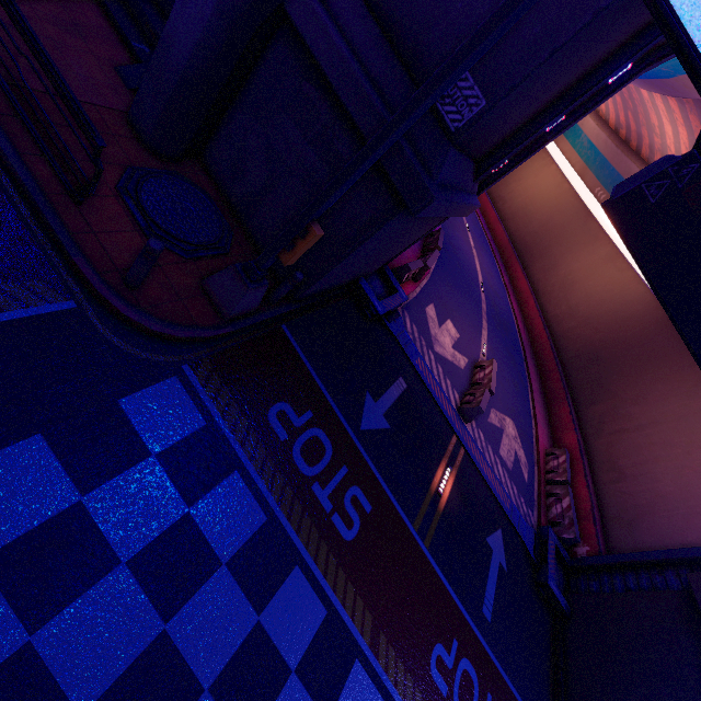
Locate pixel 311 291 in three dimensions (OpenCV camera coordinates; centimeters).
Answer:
(-92, -139, 833)

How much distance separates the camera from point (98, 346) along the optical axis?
501 cm

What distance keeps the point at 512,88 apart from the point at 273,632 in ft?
29.0

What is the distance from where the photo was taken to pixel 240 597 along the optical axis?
491cm

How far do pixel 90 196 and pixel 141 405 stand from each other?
359 cm

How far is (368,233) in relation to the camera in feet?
22.2

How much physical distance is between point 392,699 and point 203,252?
8.62 m

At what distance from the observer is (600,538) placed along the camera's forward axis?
13242 millimetres

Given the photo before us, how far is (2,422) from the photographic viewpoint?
396cm

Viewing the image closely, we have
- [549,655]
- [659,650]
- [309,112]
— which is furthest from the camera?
[549,655]

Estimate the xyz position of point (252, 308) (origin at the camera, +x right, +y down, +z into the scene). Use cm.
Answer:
(-197, -85, 703)

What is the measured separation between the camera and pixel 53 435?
4.22 m

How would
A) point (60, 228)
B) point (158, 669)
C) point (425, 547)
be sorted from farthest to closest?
point (425, 547) → point (60, 228) → point (158, 669)

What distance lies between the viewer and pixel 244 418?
244 inches

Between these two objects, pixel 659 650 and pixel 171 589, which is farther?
pixel 659 650

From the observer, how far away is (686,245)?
3.47 metres

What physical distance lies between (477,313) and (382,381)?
12.1 m

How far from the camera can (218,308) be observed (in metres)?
6.55

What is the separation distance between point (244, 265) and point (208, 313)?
110 cm

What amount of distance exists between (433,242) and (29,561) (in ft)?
56.0

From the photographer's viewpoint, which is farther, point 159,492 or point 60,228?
point 60,228

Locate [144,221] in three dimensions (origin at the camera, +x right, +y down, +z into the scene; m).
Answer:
(-3.65, -2.28, 6.20)

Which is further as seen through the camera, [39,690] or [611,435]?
[611,435]
